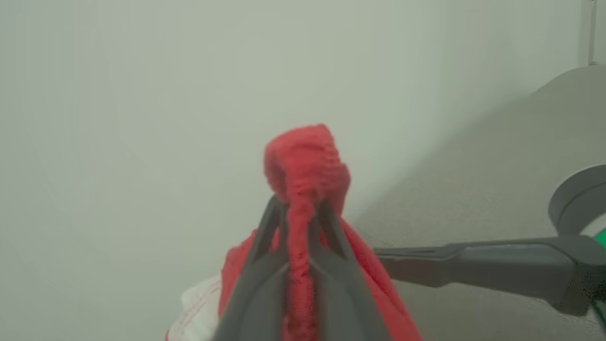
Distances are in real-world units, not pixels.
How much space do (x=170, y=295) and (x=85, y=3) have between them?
0.41 metres

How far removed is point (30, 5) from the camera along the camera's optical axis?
381 mm

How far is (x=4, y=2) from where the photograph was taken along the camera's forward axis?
0.37 meters

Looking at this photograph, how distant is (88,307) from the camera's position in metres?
0.50

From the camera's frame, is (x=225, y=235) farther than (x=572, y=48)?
No

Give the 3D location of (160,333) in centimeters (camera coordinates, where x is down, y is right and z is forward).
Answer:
(24.3, -21.3, 57.5)

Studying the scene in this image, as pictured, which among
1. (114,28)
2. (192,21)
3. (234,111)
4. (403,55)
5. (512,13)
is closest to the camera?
(114,28)

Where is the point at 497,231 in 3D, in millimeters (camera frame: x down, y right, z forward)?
(80, 255, 498)

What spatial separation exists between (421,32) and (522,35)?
0.52 meters

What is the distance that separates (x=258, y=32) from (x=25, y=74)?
0.30 meters

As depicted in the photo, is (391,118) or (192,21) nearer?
(192,21)

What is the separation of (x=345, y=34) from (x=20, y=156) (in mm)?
517

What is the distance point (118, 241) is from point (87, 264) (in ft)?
0.14

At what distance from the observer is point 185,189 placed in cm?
54.8

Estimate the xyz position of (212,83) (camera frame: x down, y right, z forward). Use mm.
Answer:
(-124, -129, 533)

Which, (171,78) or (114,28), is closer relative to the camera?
(114,28)

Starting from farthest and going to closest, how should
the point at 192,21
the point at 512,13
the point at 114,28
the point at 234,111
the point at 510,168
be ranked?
the point at 512,13 > the point at 510,168 > the point at 234,111 > the point at 192,21 > the point at 114,28

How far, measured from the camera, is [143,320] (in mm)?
554

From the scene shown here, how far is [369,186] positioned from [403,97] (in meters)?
0.21

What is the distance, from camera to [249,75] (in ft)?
1.86

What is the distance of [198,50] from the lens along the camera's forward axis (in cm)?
50.9

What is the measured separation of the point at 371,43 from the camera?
2.329ft

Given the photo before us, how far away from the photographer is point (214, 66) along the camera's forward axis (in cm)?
53.0
